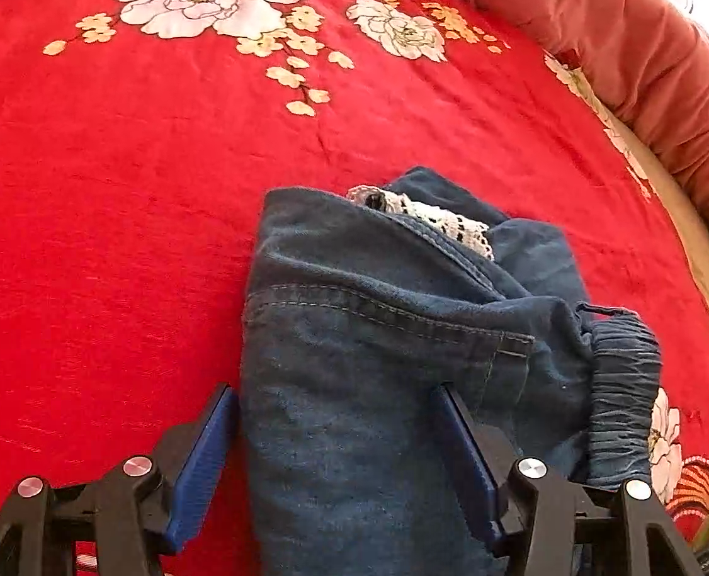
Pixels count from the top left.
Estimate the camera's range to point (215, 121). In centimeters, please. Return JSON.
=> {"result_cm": 17.9}
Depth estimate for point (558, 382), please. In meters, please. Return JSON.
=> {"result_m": 0.114}
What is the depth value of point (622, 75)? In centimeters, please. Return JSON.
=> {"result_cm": 48.4}
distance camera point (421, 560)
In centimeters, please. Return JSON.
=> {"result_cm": 8.6}
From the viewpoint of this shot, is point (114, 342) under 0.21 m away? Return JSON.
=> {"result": true}
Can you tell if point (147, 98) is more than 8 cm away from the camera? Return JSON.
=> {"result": true}
